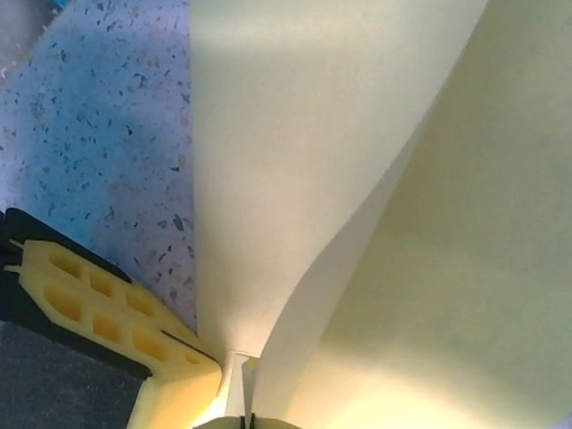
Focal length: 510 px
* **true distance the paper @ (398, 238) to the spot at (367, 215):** 0.01 m
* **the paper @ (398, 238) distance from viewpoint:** 0.12 m
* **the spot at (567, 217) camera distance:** 0.11 m
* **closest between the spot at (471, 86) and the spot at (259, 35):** the spot at (471, 86)
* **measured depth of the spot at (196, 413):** 0.14 m
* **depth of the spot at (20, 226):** 0.12 m
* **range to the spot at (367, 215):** 0.13 m
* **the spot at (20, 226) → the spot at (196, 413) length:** 0.07 m
